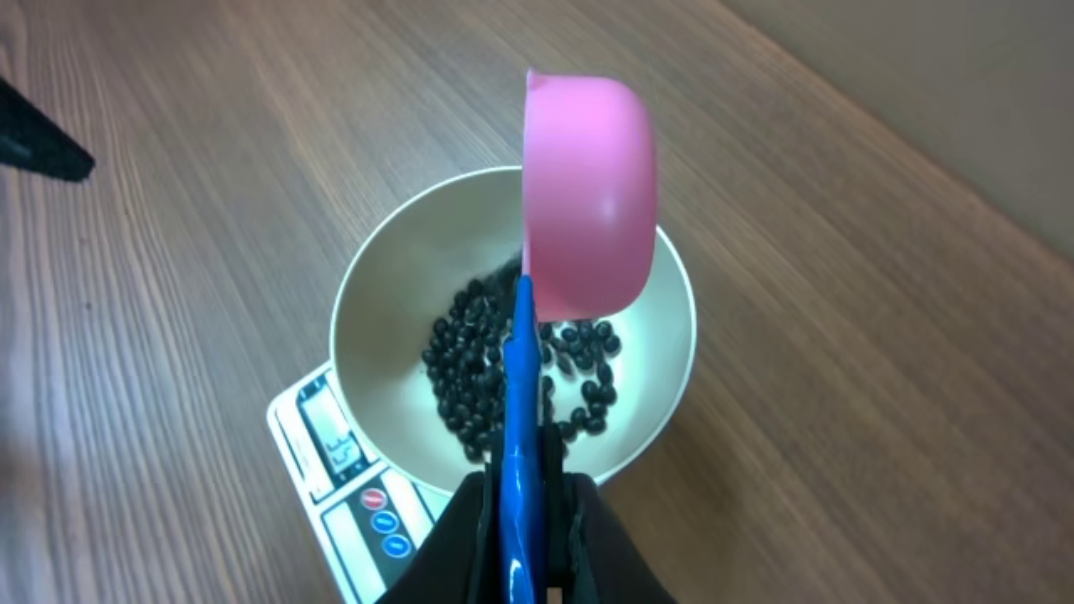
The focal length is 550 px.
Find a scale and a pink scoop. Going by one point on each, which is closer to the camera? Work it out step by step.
Scale: at (375, 512), depth ≈ 29.8 cm
Pink scoop: at (588, 140), depth ≈ 13.2 cm
Comparison: 13.2 < 29.8
Closer to the camera: pink scoop
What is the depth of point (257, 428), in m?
0.346
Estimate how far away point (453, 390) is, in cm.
29.5
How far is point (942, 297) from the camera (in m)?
0.338
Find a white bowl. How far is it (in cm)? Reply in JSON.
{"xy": [445, 240], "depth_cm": 31.0}
